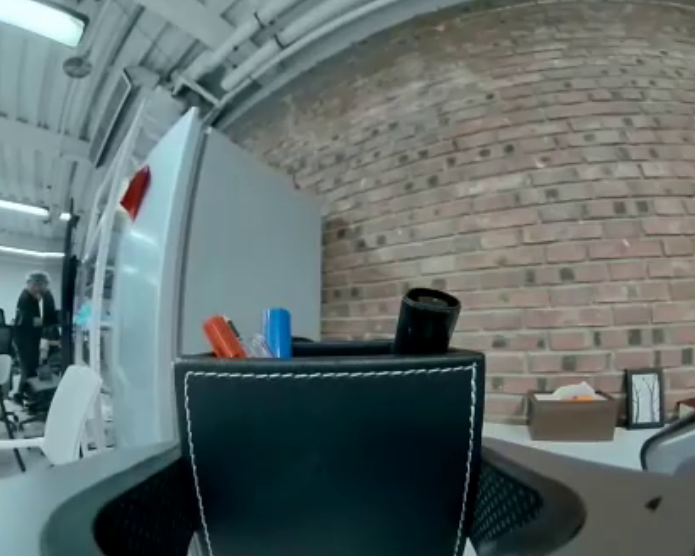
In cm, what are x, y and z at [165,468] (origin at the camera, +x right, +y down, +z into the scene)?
(-6.1, 6.3, 6.0)

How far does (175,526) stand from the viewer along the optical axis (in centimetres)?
5.4

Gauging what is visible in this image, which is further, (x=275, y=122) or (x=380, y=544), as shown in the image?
(x=275, y=122)

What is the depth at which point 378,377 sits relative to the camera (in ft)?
0.259

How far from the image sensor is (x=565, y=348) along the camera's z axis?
1.839 feet

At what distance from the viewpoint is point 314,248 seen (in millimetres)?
918

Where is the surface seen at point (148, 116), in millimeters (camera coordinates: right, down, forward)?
(-1530, -1336, 1563)

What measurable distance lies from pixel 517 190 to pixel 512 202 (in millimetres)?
43

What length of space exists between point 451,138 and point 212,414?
3.388 ft

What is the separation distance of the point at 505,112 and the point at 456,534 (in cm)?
109.0

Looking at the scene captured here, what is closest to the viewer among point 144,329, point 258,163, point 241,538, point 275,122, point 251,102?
point 241,538

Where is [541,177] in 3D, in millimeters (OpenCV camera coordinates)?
(587, -320, 670)

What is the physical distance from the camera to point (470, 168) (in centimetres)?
79.3

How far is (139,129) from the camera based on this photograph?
903 millimetres

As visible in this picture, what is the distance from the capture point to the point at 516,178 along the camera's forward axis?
71.0 cm

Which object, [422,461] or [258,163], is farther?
[258,163]

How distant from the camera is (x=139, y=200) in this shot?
1.962ft

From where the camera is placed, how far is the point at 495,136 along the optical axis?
2.502ft

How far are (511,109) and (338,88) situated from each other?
0.849 metres

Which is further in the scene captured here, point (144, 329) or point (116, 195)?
point (116, 195)

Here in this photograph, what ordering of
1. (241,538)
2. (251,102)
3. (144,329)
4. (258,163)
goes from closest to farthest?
1. (241,538)
2. (144,329)
3. (258,163)
4. (251,102)

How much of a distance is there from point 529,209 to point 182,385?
0.884 m
